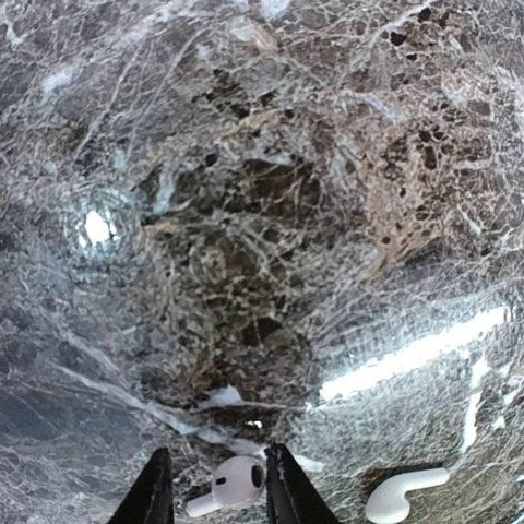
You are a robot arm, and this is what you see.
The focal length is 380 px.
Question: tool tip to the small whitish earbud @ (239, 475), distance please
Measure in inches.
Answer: 0.3 inches

